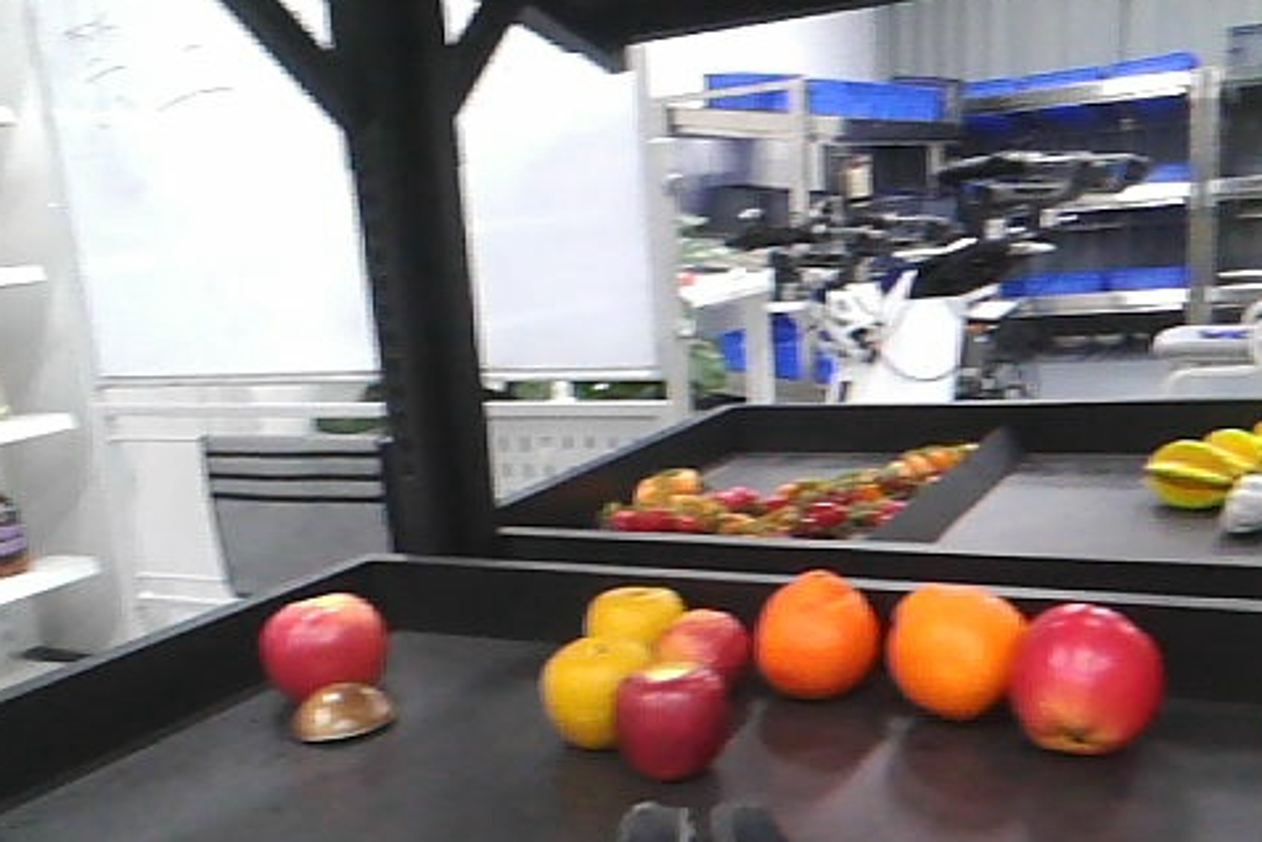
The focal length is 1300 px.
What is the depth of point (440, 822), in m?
0.748
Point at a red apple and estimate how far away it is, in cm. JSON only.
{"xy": [1088, 671], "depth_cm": 73.8}
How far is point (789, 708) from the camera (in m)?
0.875
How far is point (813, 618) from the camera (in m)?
0.861
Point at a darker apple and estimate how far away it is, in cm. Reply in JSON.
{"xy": [707, 636], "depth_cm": 87.8}
